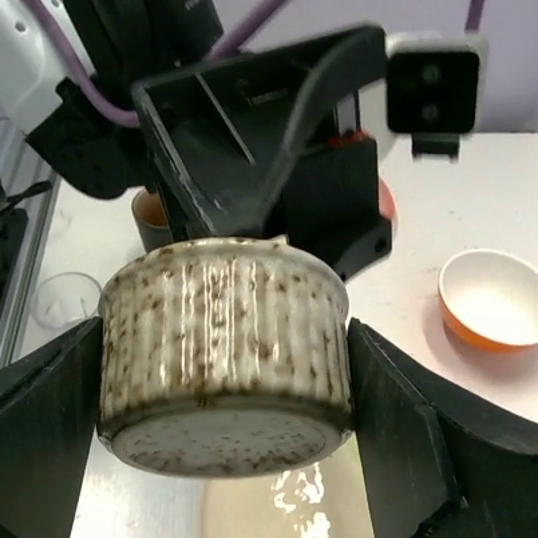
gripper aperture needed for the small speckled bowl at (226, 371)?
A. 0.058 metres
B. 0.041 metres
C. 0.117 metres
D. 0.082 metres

A.

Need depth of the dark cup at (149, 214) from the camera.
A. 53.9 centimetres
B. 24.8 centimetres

A.

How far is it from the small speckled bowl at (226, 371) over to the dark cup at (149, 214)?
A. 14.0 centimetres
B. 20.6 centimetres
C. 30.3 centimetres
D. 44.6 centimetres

D.

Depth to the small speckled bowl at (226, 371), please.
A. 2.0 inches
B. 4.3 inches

B.

